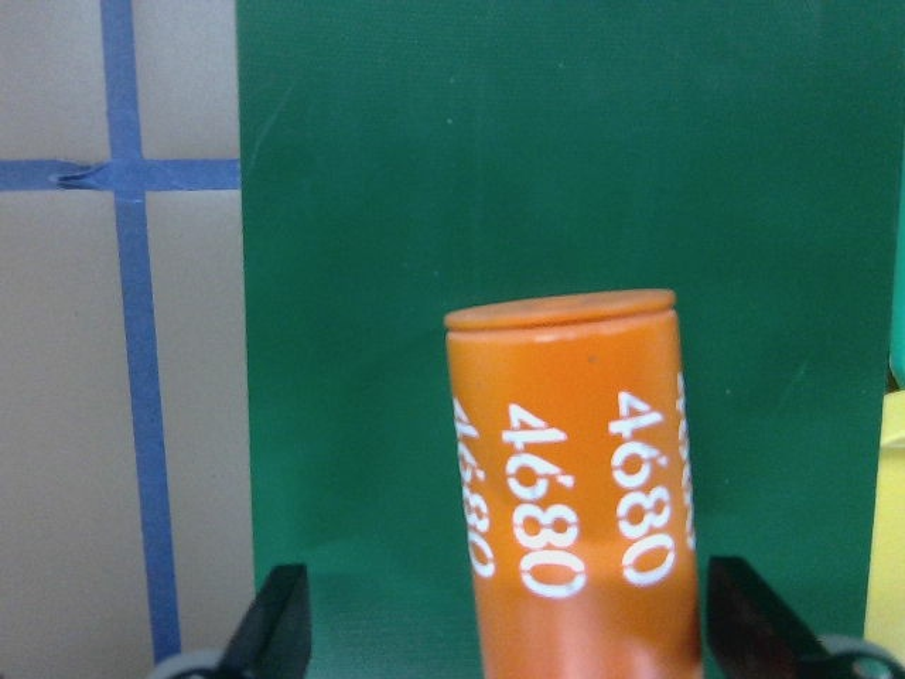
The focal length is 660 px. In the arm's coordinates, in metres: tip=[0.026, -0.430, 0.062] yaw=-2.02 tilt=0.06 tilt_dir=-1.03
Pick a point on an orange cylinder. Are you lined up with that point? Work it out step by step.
Orange cylinder: pixel (570, 395)
Spot straight below the gripper: (503, 576)
Offset right in the picture: about 0.010 m
Offset up in the picture: about 0.049 m
Picture right, in the arm's axes = (cos(yaw), sin(yaw)) = (cos(-2.02), sin(-2.02)) = (-0.434, -0.901)
Picture up, in the arm's axes = (-sin(yaw), cos(yaw)) = (0.901, -0.434)
Move = offset right * picture right + offset up * picture up = 0.010 * (-0.434, -0.901) + 0.049 * (0.901, -0.434) = (0.040, -0.030) m
Target = tip + move = (0.026, -0.430) + (0.040, -0.030) = (0.066, -0.460) m
Distance to move = sqrt(0.040^2 + (-0.030)^2) = 0.050 m
Lined up (within 0.02 m)? 0.050 >= 0.02, so no
